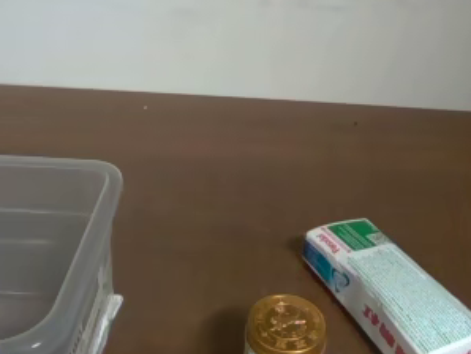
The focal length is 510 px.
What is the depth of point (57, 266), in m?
0.313
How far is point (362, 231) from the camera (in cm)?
35.9
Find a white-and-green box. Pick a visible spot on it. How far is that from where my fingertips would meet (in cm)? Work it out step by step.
Where the fingertips would meet: pixel (239, 346), depth: about 9.5 cm
White-and-green box: pixel (395, 302), depth: about 29.5 cm
Ahead = object depth - fingertip depth = 29.5 - 9.5 = 20.0 cm
Right of the fingertips: about 9.0 cm
Down from the fingertips: about 4.8 cm
Straight-line distance = sqrt(ahead^2 + right^2 + down^2) = sqrt(20.0^2 + 9.0^2 + 4.8^2) = 22.5 cm
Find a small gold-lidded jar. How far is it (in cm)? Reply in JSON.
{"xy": [285, 351], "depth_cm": 24.0}
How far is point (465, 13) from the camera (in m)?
0.564
